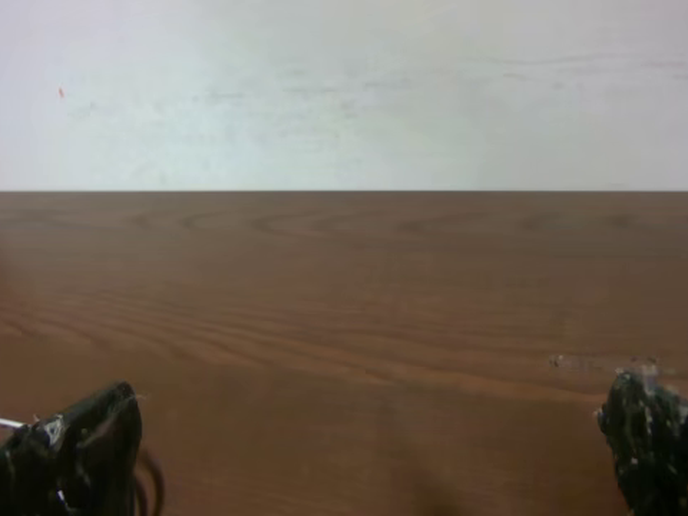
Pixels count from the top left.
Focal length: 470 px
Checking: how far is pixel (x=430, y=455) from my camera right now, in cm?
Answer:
Depth: 27.8 cm.
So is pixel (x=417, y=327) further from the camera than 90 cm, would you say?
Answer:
no
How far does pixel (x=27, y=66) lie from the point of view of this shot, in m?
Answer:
Pixel (x=27, y=66) sits about 0.715 m away.
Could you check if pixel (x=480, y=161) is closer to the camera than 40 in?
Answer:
yes
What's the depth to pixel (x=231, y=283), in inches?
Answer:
Maybe 19.0 in.
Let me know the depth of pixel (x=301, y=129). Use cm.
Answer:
61.5 cm.
